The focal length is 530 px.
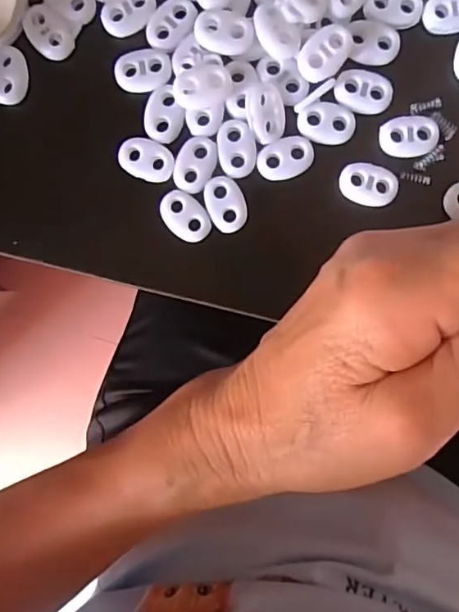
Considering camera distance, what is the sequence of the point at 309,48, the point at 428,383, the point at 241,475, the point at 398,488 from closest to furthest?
1. the point at 428,383
2. the point at 241,475
3. the point at 309,48
4. the point at 398,488

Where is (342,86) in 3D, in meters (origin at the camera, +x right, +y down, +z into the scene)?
(0.044, -0.086, 0.210)

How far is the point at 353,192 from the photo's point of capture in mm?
212

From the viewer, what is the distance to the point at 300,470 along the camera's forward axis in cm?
15.9

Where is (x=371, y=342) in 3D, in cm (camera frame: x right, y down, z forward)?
(3.7, 1.0, 14.1)

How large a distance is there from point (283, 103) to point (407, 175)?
0.189 ft

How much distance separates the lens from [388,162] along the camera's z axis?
0.697ft

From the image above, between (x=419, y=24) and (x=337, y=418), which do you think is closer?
(x=337, y=418)

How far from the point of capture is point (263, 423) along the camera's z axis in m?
0.164

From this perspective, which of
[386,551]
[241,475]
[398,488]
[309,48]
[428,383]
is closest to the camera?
[428,383]

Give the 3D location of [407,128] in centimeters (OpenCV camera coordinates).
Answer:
(7.0, -6.9, 20.9)

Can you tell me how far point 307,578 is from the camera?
254 mm

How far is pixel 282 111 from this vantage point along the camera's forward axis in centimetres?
20.9

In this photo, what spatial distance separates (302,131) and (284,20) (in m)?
0.041

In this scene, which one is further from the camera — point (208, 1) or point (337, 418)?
point (208, 1)

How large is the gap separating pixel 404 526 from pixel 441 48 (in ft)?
0.754

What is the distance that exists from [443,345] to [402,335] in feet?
0.056

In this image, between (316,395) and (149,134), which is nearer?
(316,395)

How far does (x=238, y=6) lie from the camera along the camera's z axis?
0.210 m

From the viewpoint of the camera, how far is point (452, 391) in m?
0.141

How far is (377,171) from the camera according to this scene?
21.1 cm

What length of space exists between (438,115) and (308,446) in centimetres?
14.3

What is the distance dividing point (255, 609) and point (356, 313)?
16.7 centimetres
